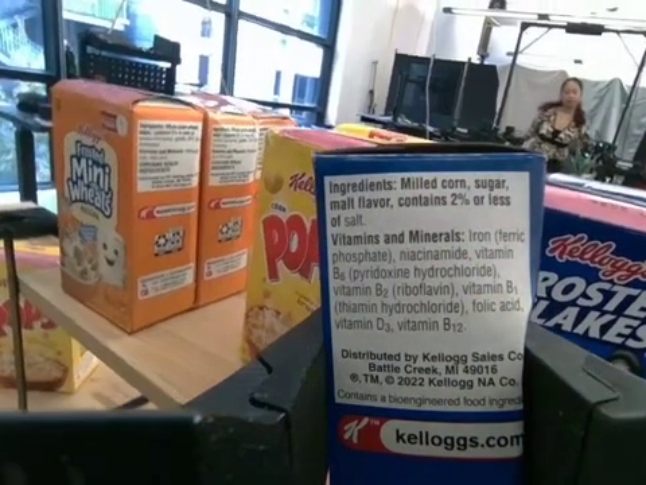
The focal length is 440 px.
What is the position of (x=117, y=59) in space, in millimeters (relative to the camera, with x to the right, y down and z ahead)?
(-972, -873, 2200)

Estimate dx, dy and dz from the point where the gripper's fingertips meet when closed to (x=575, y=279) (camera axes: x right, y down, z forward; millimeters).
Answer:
(59, -7, 26)

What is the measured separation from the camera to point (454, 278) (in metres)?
0.08

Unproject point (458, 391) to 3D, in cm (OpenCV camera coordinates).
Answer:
(2.5, 2.7, 7.7)

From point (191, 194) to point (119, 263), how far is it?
0.171 feet

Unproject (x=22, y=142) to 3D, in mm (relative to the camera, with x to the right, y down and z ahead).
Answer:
(-1526, -513, 2406)

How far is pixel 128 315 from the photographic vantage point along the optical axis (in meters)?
0.25

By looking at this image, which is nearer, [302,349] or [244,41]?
[302,349]

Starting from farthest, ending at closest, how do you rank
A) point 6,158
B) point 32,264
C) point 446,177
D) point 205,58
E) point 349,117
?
point 349,117
point 205,58
point 6,158
point 32,264
point 446,177

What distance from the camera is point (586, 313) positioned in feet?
0.44

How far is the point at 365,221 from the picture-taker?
0.261ft

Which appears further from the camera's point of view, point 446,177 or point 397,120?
point 397,120

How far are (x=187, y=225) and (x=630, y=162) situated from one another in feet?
13.01

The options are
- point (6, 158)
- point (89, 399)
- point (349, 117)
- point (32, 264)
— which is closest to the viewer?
point (32, 264)

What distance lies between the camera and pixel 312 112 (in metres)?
4.90

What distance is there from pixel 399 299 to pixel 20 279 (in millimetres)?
300

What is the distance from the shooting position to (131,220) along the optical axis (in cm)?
23.1

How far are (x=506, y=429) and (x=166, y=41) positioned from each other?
2.62 m

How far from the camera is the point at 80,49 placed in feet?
7.00

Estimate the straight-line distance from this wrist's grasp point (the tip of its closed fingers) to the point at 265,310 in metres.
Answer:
0.13

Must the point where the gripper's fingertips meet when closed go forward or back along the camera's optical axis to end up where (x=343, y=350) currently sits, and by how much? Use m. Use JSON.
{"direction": "back", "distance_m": 0.025}

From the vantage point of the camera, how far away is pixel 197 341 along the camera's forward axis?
0.835 feet

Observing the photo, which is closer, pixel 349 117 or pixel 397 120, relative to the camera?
pixel 397 120

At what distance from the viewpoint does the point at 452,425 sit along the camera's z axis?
7.7cm

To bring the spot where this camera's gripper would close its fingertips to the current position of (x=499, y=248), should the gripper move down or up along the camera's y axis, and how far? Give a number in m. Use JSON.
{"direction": "up", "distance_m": 0.018}

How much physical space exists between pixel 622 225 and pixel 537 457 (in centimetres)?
8.8

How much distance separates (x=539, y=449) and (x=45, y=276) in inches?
12.54
